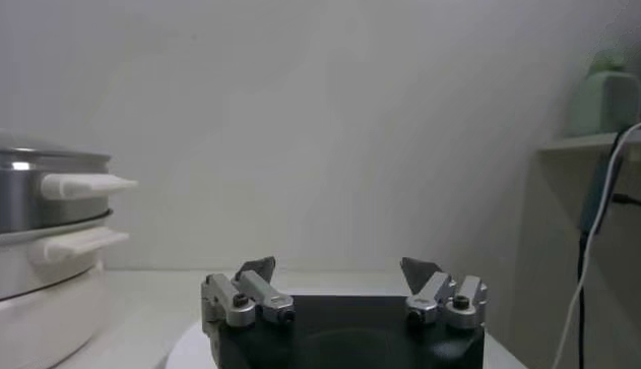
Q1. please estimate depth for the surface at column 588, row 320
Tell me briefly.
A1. Close to 74 cm.

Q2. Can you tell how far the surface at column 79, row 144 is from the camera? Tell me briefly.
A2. The surface at column 79, row 144 sits about 64 cm away.

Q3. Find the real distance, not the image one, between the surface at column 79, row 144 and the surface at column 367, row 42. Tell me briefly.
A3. Around 60 cm.

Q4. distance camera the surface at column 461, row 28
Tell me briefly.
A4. 68 cm or so.

